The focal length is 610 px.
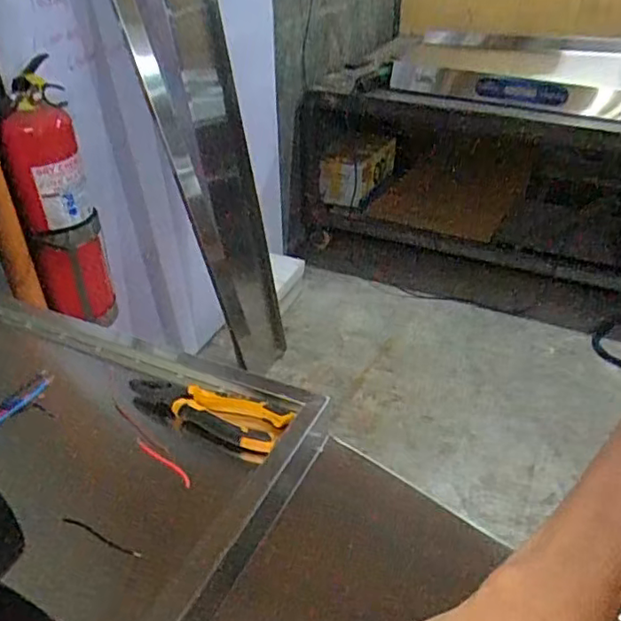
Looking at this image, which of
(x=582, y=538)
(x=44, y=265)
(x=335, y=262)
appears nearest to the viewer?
(x=582, y=538)

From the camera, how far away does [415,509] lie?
1.975 feet

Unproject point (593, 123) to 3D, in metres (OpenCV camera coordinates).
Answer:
(0.982, -0.646, 2.142)

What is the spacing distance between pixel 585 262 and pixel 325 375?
1118mm

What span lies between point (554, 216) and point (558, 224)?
0.112ft

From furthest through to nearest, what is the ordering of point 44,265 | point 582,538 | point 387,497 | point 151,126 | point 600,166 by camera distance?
1. point 600,166
2. point 151,126
3. point 44,265
4. point 387,497
5. point 582,538

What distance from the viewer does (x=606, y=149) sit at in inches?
82.06

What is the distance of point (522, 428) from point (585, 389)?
293mm

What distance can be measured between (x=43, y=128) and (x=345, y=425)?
118.1 cm

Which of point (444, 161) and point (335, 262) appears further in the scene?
point (335, 262)

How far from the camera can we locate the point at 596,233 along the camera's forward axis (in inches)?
88.89

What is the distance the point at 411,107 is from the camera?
235.0 centimetres

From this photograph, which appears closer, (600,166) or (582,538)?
(582,538)

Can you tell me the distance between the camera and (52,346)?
2.276ft

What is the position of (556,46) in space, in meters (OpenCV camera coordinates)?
(0.851, -0.908, 2.149)

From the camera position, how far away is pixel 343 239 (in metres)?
2.868

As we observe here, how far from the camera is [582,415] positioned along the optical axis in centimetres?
190.9

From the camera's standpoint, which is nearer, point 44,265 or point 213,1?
point 44,265

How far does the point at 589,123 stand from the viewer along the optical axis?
6.996ft

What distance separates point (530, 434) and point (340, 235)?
1353 millimetres

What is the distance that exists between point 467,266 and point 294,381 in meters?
0.892

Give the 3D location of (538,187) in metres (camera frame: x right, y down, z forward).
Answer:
(0.821, -0.440, 2.215)

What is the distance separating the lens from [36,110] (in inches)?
51.79
